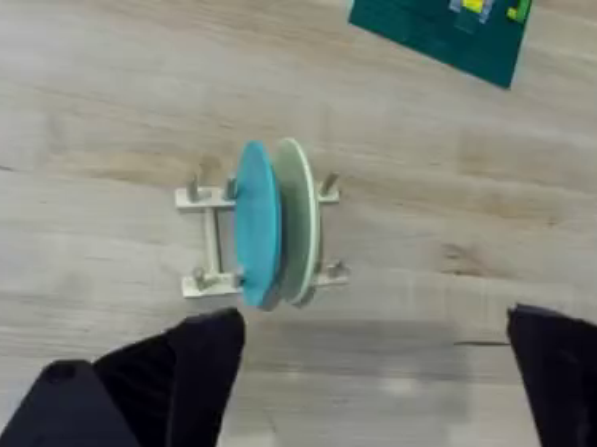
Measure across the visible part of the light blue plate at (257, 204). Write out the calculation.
Actual span ≈ 10.7 cm
Opposite edges: (257, 142), (257, 306)
Span in the image = 306 - 142 = 164 px
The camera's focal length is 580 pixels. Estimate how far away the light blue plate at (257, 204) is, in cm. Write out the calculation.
Depth = focal length · actual span / span in the image = 580 · 10.7 / 164 = 37.8 cm
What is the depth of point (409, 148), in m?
0.509
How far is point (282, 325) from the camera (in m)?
0.460
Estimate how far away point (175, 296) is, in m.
0.444
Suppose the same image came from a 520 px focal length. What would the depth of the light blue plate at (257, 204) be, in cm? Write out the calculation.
Depth = focal length · actual span / span in the image = 520 · 10.7 / 164 = 33.9 cm
